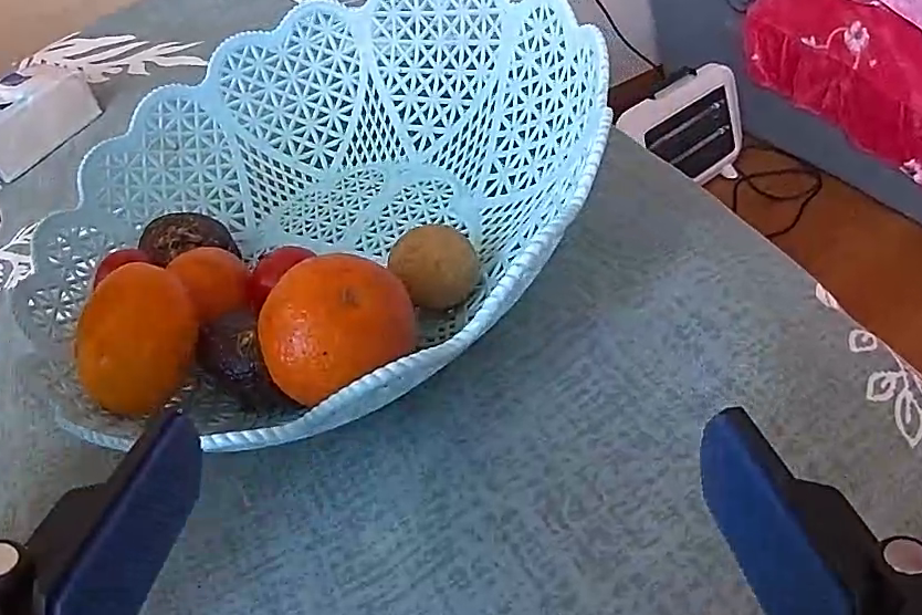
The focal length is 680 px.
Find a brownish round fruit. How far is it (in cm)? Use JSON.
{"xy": [437, 264], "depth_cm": 19.6}
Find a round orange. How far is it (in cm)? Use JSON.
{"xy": [338, 314], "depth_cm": 15.7}
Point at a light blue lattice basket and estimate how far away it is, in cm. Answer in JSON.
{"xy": [332, 129], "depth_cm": 29.4}
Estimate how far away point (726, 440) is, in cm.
9.7
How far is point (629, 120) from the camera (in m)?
1.231
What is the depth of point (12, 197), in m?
0.384
